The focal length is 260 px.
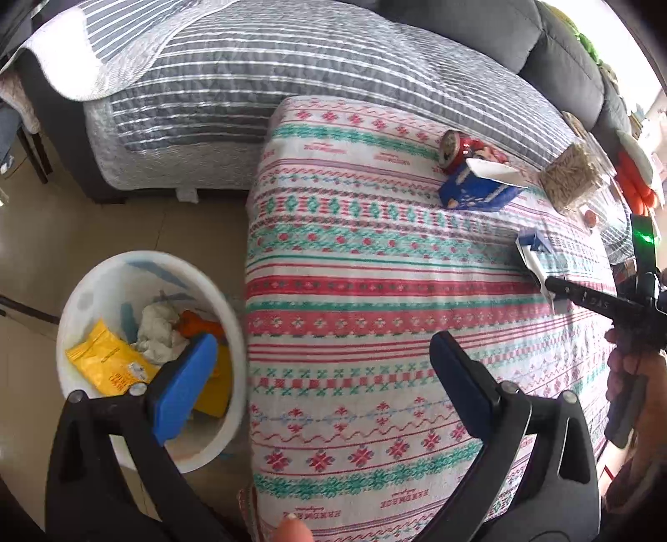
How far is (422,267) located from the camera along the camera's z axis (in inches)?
7.95

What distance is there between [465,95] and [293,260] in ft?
1.227

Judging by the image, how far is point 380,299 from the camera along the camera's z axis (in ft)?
0.605

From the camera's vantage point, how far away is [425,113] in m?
0.290

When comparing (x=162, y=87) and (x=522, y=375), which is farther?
(x=162, y=87)

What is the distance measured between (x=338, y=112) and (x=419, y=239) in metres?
0.162

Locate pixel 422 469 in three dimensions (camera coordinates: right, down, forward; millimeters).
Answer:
(76, 157, 135)

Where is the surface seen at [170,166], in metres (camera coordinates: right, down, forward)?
(-0.258, -0.163, 0.358)

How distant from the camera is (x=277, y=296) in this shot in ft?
0.571

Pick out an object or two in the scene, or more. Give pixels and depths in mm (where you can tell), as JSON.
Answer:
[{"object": "yellow wrapper", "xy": [104, 367]}, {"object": "white trash bin", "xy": [104, 267], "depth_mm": 163}]

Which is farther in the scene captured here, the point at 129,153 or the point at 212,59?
the point at 129,153

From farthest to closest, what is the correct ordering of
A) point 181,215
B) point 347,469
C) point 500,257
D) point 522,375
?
point 181,215 → point 500,257 → point 522,375 → point 347,469

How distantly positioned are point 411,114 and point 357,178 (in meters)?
0.145

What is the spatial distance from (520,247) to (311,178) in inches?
9.15

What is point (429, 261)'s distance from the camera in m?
0.206

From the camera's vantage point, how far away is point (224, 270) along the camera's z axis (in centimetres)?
49.7

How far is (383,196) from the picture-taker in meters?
0.222

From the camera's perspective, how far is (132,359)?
185 mm
